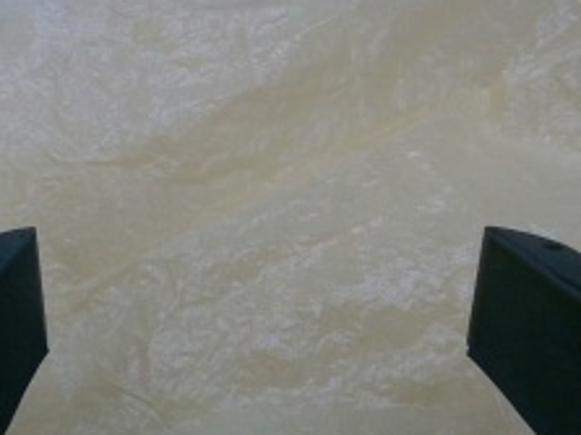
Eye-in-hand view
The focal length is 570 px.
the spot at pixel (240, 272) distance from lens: 14.8 cm
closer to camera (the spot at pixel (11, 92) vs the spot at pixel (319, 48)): The spot at pixel (11, 92)
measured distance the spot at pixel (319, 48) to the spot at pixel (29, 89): 10.5 cm
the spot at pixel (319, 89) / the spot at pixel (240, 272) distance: 8.0 cm
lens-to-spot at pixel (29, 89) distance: 17.7 cm
